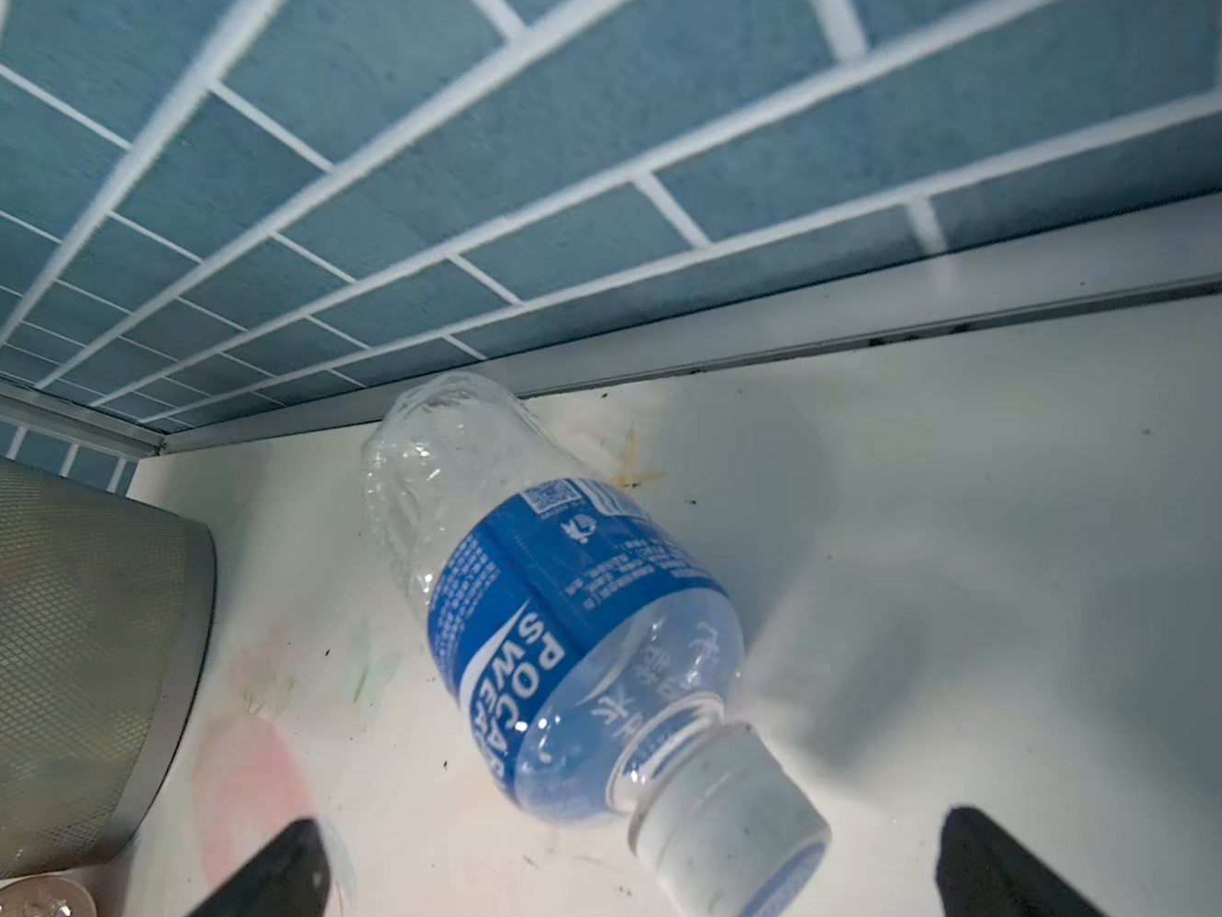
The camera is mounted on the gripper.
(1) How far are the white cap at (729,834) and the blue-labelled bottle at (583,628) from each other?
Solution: about 4.1 cm
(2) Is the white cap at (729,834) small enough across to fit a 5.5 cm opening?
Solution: yes
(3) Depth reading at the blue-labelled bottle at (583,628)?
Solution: about 11.5 cm
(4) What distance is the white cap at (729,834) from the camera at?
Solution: about 10.4 cm
